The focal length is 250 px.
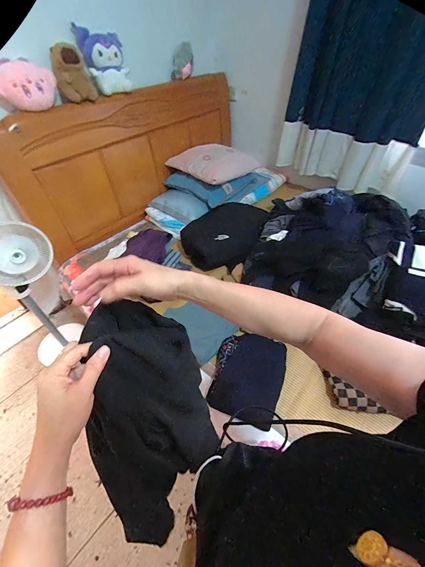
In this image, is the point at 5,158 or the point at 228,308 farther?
the point at 5,158

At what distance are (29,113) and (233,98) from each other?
152.8 cm

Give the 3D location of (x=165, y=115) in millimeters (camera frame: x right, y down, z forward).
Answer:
(-273, -965, 1439)

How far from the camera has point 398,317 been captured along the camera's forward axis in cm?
94.0

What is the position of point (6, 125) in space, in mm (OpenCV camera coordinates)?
(-839, -643, 1016)

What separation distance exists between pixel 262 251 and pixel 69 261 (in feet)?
3.455

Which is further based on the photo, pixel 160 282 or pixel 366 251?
pixel 366 251

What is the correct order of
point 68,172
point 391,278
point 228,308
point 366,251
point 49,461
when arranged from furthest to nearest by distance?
point 68,172, point 366,251, point 391,278, point 228,308, point 49,461

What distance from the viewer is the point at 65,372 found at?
0.912 ft

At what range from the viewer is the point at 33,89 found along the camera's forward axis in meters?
0.998

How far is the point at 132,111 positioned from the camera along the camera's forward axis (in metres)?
1.339

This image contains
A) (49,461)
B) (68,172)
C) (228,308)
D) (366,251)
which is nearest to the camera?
(49,461)

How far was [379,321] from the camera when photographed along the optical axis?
97.4 centimetres

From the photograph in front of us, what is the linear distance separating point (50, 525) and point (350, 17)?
1304mm

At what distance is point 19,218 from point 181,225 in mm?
804

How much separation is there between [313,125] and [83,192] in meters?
1.503

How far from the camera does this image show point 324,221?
1061mm

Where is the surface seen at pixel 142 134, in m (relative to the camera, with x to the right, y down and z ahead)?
(-0.404, -0.859, 1.438)

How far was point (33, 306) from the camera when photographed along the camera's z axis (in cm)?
127.1

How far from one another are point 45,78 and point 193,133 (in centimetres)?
84.4

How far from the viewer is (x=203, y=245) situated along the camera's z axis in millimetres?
1315

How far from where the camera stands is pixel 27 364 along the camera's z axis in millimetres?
1468

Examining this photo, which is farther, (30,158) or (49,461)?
(30,158)
